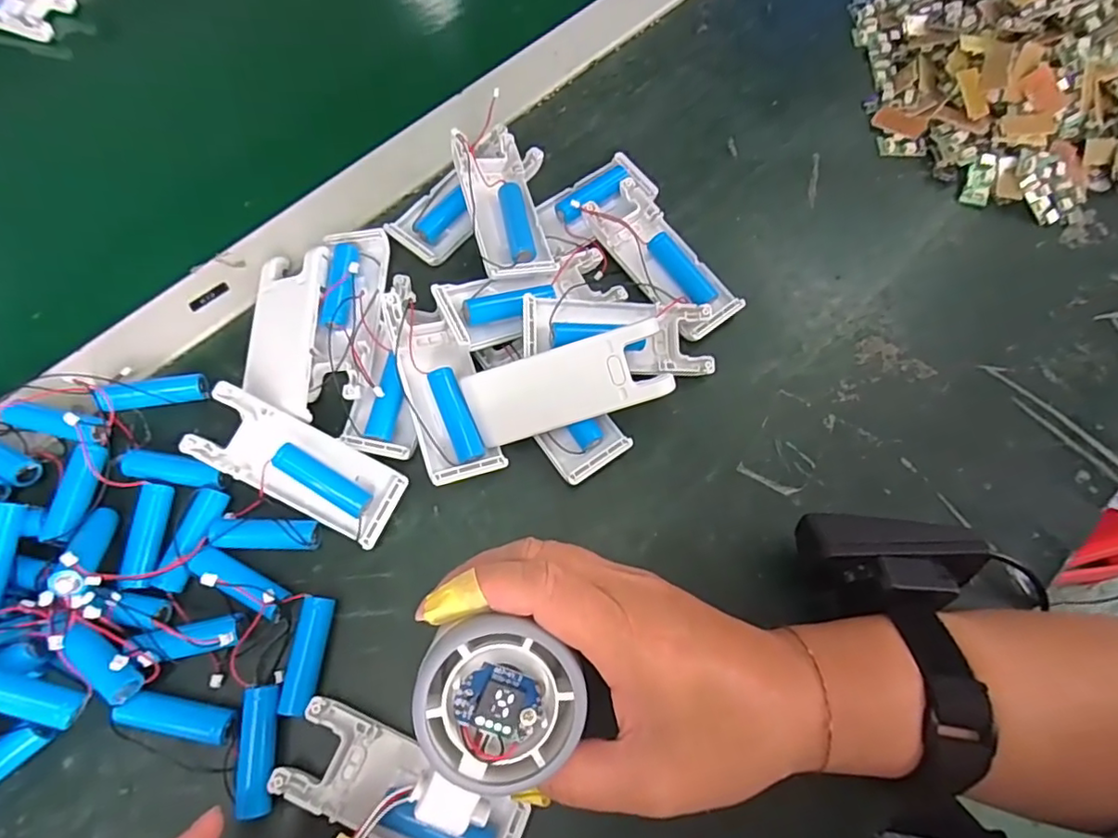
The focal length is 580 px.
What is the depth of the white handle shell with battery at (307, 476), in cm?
29.2
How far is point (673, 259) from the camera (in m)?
0.334
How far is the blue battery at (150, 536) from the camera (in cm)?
28.3
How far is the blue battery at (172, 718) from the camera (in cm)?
25.5
